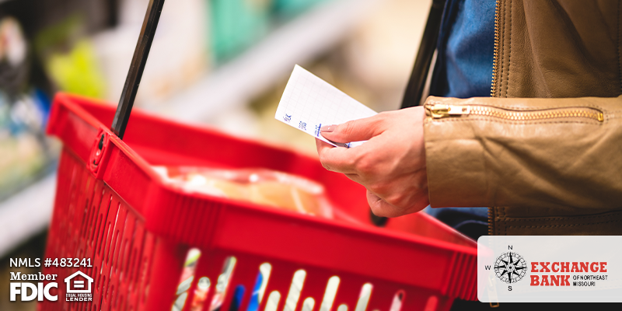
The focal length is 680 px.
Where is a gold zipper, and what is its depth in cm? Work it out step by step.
Location: (514, 113)
Edge pixels: (425, 106), (602, 114)
Span in pixels = √((602 − 425)² + (114 − 106)²) = 177 px
Physical span ≈ 13.8 cm
Distance = focal length × physical span / span in pixels = 680 × 13.8 / 177 = 53.0 cm
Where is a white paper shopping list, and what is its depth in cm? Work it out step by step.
Location: (317, 105)
Edge pixels: (283, 94), (375, 113)
Span in pixels = √((375 − 283)² + (113 − 94)²) = 94 px
Physical span ≈ 7.8 cm
Distance = focal length × physical span / span in pixels = 680 × 7.8 / 94 = 56.4 cm
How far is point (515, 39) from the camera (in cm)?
58.4
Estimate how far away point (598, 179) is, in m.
0.53
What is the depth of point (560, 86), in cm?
57.1
